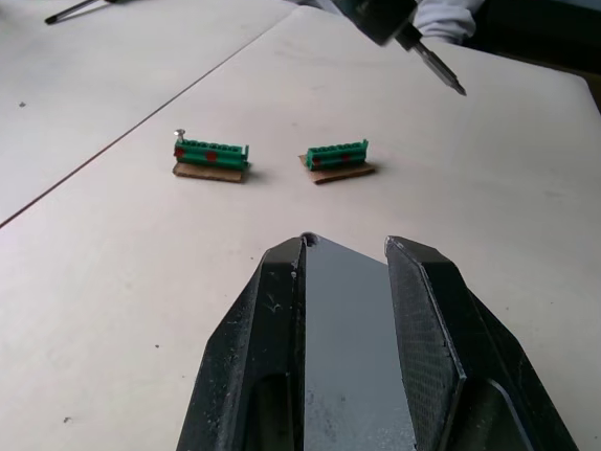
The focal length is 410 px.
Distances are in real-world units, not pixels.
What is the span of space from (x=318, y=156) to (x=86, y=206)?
15.1cm

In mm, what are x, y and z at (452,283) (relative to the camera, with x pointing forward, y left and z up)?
(72, -27, -10)

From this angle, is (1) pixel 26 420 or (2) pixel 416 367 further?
(1) pixel 26 420

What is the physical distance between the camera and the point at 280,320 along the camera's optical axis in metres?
0.065

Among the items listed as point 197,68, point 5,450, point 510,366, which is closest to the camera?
point 510,366

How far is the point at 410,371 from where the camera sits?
0.254ft

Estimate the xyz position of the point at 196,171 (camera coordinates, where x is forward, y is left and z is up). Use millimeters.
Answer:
(277, 70, 37)

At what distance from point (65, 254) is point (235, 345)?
0.193 meters

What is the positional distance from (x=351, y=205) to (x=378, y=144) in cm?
8.3

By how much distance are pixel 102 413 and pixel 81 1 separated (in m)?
0.496

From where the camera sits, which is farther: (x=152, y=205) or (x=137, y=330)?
(x=152, y=205)

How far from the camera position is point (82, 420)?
164 mm

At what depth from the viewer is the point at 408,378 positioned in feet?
0.259

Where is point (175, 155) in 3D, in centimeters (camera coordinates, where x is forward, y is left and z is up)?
(27.4, 8.3, 4.7)

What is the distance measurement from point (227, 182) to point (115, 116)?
0.384 ft

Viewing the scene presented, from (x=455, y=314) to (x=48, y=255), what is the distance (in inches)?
8.63

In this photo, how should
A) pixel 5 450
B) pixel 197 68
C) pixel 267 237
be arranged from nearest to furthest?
pixel 5 450, pixel 267 237, pixel 197 68

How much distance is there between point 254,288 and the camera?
72 mm

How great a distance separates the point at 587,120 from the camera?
42.1cm

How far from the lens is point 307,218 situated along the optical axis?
0.264m

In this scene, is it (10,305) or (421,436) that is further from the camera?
(10,305)

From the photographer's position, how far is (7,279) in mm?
205

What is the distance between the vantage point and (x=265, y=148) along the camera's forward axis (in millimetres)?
313
